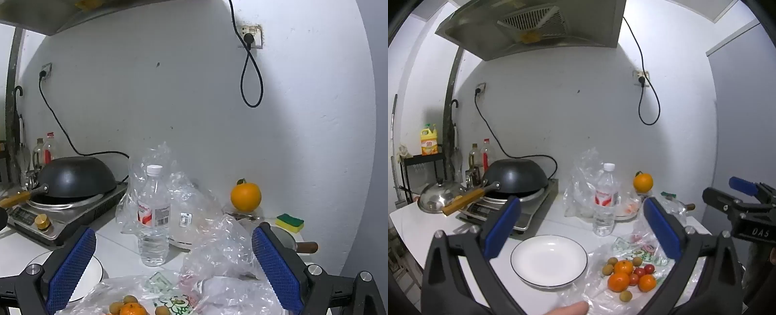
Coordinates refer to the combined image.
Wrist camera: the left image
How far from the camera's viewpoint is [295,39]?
0.582 meters

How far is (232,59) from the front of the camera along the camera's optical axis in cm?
64.6

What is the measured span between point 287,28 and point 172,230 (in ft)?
2.515

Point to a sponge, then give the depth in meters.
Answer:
(290, 222), 0.602 meters

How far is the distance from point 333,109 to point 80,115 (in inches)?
40.21

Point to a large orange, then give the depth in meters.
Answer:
(246, 196), 0.584 meters

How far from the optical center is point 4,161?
85.6 centimetres

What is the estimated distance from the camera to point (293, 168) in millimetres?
650

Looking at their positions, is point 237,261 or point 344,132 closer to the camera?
point 237,261

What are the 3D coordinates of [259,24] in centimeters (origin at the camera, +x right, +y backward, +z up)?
(24.8, -60.3, 47.6)

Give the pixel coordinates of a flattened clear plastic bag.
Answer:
(230, 309)

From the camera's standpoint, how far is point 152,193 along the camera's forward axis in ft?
1.309

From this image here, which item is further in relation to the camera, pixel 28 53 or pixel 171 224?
pixel 28 53

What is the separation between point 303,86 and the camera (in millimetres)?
605

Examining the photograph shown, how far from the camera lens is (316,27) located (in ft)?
1.809

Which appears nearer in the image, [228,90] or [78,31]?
[228,90]

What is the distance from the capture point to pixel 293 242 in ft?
1.343

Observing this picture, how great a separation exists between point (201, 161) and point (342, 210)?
1.916 feet

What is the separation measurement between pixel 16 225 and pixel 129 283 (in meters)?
0.478

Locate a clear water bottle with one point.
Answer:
[153,217]

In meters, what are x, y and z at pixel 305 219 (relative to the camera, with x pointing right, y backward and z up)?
(0.420, -0.659, -0.222)
